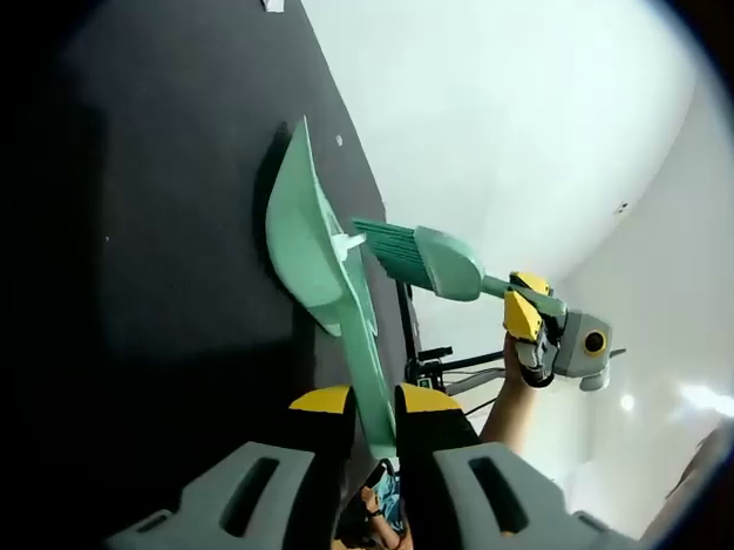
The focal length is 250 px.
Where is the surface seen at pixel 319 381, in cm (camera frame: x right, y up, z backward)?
(-3.2, -7.1, -15.2)

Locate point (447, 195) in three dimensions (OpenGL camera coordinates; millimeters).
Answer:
(302, 302, -873)

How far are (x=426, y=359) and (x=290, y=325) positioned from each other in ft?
4.692

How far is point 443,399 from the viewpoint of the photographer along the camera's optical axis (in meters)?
0.093

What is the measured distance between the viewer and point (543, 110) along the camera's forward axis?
19.11 inches

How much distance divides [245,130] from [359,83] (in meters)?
0.517

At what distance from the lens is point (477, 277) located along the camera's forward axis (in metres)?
0.182

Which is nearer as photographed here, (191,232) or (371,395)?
(191,232)

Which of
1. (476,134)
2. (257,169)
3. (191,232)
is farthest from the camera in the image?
(476,134)

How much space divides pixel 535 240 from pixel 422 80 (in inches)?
47.74

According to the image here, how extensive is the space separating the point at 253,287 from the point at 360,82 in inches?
22.94

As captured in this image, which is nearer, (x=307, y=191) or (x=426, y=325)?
(x=307, y=191)

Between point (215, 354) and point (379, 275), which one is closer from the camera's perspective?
point (215, 354)

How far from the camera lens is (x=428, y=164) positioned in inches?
28.79

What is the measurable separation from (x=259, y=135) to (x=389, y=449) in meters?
0.187

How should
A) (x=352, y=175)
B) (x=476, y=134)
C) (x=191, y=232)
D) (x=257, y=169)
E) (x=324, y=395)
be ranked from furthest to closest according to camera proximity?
1. (x=476, y=134)
2. (x=352, y=175)
3. (x=257, y=169)
4. (x=324, y=395)
5. (x=191, y=232)

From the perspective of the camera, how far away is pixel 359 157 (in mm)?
538

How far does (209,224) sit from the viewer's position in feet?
0.263

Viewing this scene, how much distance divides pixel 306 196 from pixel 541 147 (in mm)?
912

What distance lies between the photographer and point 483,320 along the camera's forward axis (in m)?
2.165

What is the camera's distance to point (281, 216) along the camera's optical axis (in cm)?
10.7

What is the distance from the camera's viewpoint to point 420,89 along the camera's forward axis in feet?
1.586

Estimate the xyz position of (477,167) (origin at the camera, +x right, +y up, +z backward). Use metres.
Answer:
(0.380, 0.373, -0.739)
